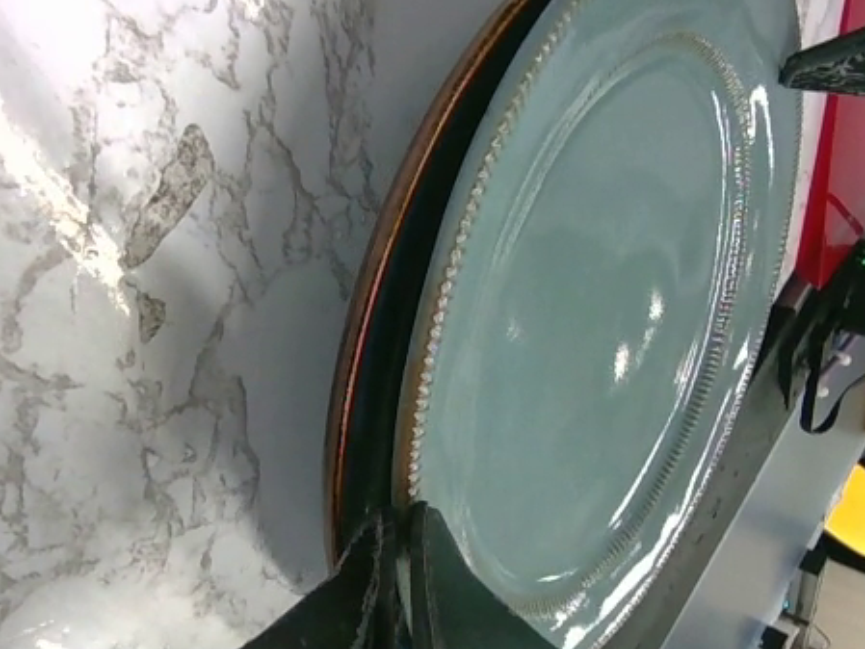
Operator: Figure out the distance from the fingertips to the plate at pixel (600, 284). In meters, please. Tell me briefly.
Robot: I estimate 0.112 m.
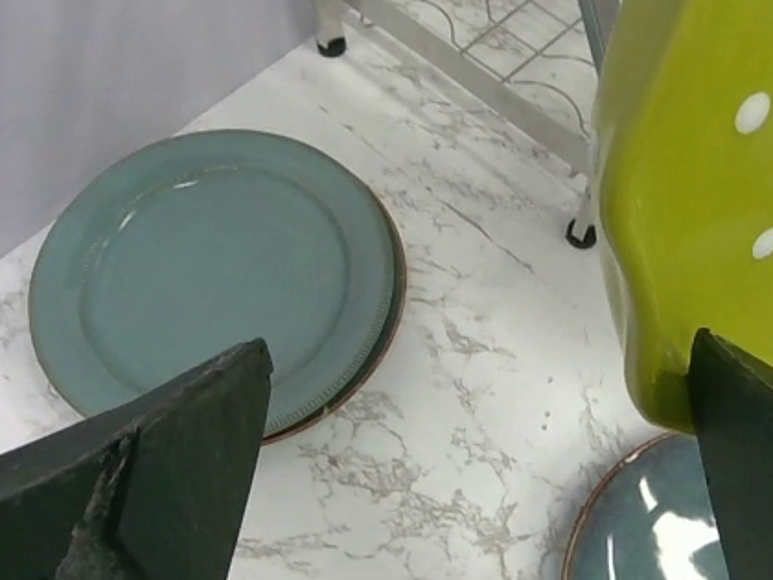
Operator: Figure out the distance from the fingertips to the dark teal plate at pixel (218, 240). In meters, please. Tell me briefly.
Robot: I estimate 0.372 m.
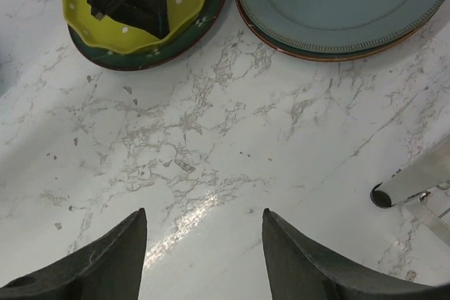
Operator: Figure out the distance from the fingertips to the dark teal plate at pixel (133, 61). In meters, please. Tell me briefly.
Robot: I estimate 0.288 m.
